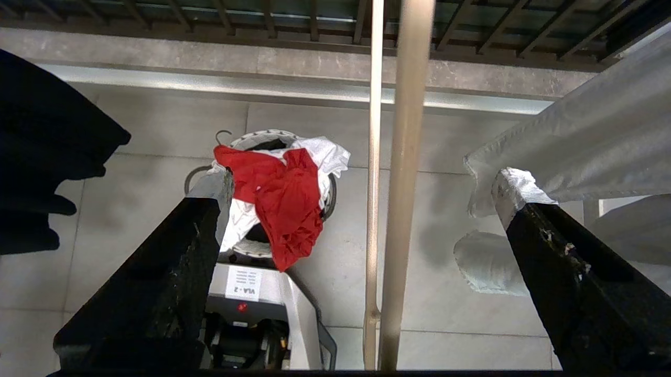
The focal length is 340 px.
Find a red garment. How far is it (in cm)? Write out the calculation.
Position in the image: (276, 186)
Opposite edges: (255, 205), (317, 168)
Apparent size = √((317 - 255)² + (205 - 168)²) = 72 px
True size ≈ 19.2 cm
Distance from the camera = focal length · true size / apparent size = 340 · 19.2 / 72 = 90.7 cm
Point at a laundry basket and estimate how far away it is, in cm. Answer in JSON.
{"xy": [269, 139], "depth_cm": 98.7}
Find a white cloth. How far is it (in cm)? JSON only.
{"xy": [329, 155], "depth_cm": 94.5}
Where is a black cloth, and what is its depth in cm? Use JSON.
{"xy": [61, 137], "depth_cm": 63.1}
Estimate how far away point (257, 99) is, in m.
1.275
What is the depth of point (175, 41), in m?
1.058
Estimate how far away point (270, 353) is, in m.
1.045
